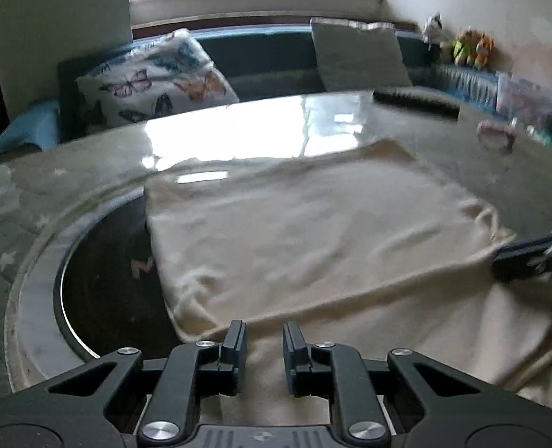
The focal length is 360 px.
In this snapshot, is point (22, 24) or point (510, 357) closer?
point (510, 357)

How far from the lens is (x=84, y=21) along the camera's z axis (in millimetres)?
1421

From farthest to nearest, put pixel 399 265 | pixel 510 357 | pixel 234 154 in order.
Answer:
pixel 234 154
pixel 399 265
pixel 510 357

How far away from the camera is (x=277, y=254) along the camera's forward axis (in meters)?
0.256

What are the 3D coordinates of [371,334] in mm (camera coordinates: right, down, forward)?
(52, 59, 180)

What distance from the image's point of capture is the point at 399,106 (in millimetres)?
586

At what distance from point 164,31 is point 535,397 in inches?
88.95

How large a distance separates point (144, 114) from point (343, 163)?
3.865 feet

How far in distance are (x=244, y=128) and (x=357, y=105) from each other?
0.220 meters

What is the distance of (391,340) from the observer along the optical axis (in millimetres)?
177

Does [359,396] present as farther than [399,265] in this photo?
No

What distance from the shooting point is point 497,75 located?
1716mm

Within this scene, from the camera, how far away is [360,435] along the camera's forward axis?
0.057 meters

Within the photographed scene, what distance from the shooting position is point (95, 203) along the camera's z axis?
326 mm

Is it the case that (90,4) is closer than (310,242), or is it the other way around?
(310,242)

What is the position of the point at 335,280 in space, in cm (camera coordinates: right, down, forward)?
(4.0, 3.7, 23.2)

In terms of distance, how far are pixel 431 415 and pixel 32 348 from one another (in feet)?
0.763

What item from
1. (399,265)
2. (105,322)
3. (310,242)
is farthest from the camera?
(310,242)

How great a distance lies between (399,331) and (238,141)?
32.5 cm

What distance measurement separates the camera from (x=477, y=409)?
0.196 ft

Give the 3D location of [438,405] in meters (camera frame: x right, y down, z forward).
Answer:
(0.036, 0.039, 0.064)

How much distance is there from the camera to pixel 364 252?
0.835ft

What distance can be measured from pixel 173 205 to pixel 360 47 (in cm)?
190.3
